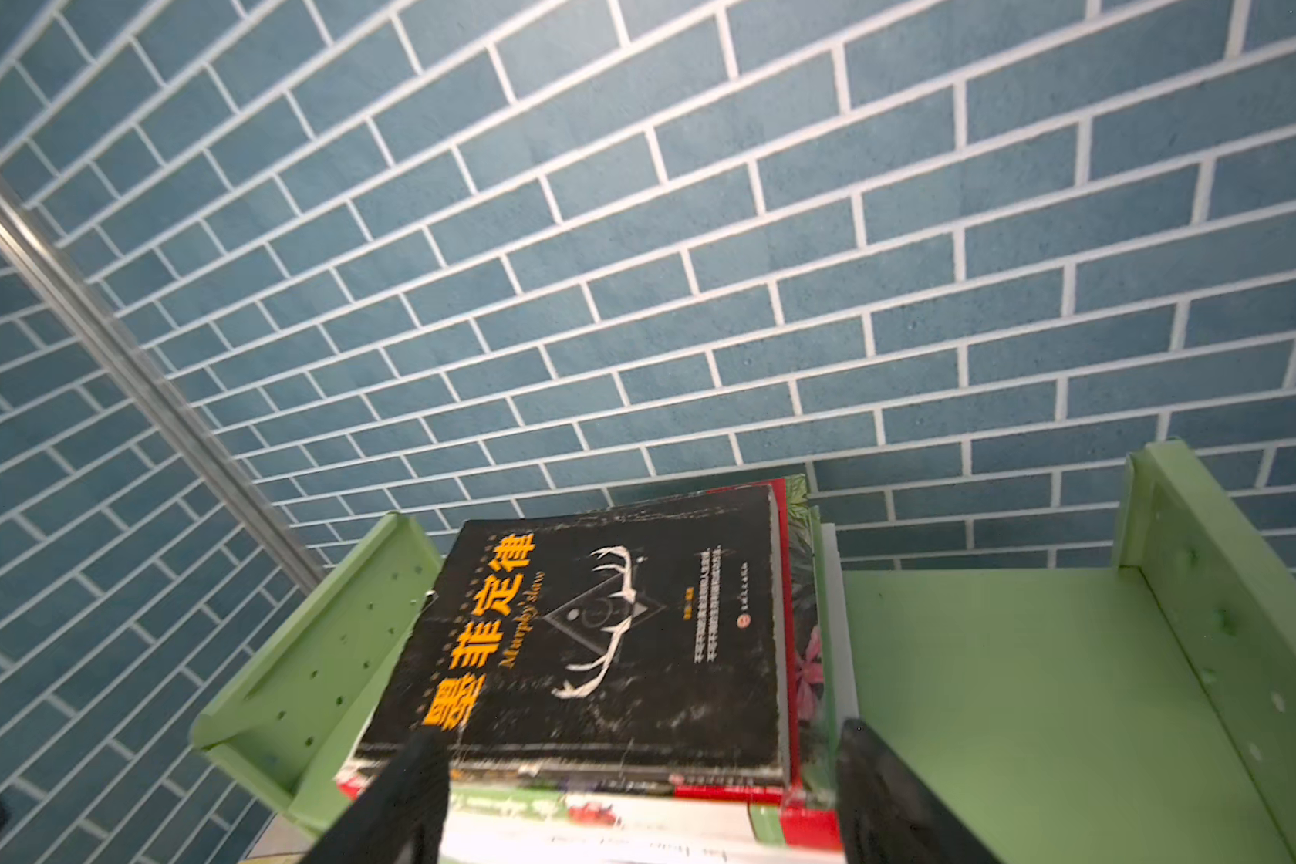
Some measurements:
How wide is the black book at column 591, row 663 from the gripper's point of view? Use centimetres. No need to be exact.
Looks like 15 centimetres.
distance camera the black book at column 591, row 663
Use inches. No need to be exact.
10 inches, roughly.
